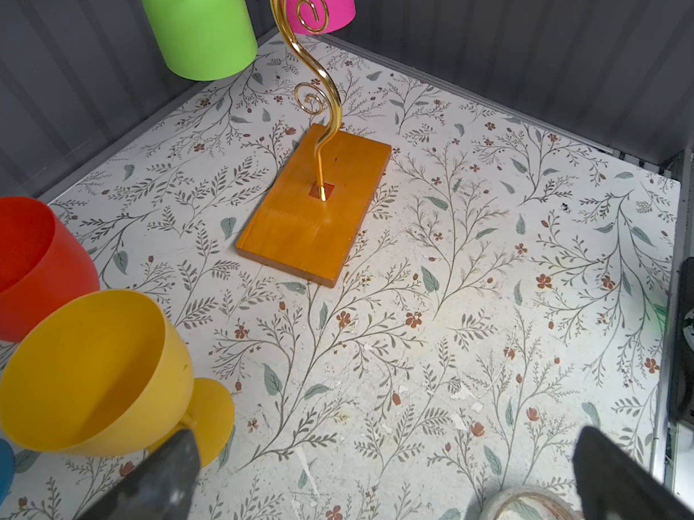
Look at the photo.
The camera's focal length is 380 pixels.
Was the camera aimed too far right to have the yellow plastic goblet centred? yes
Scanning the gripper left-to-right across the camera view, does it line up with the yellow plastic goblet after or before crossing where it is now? before
